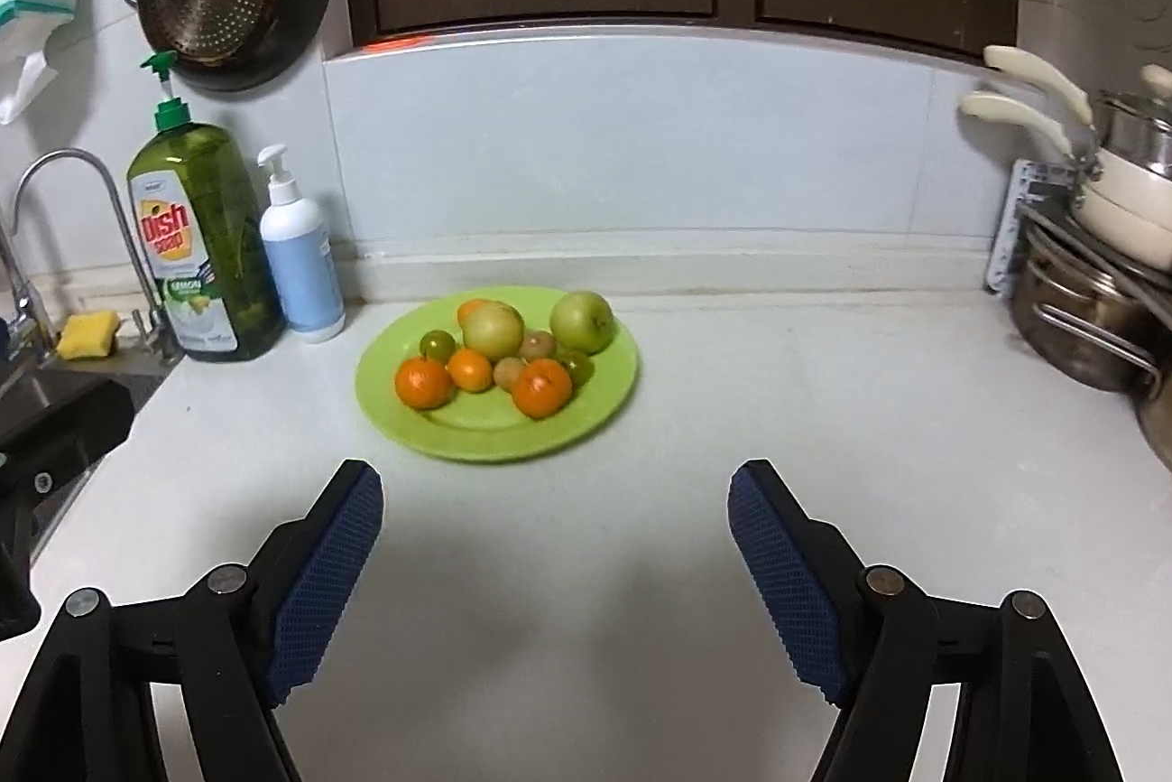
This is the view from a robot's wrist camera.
Operator: If this photo were printed on thin paper and held up to a light, would the green apple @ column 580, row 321 look to the left or right of the green detergent bottle @ column 194, row 198 when seen from the front? Answer in JSON.
Robot: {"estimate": "right"}
Operator: Moving the green detergent bottle @ column 194, row 198 the greatest distance sideways to touch a side border, which border, left or right, would it touch? Answer in JSON.
Robot: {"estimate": "right"}
